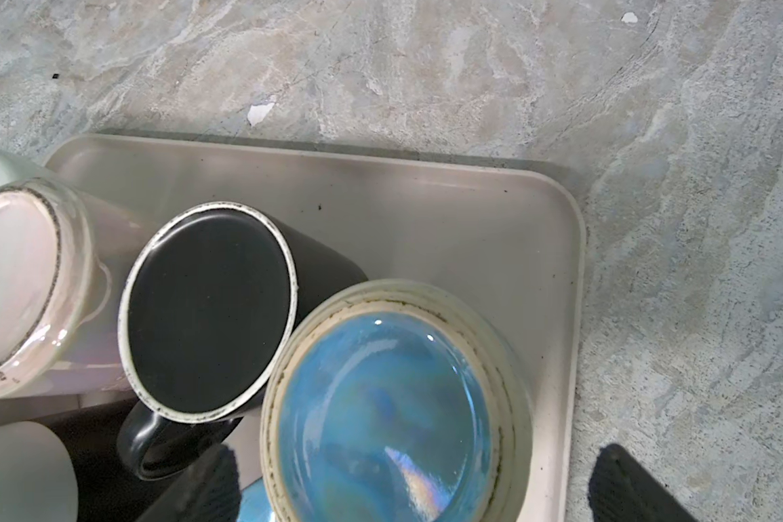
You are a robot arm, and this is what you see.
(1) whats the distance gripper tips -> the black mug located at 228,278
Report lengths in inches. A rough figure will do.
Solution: Distance is 5in.
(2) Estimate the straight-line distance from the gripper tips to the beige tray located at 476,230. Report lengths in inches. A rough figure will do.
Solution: About 7in.
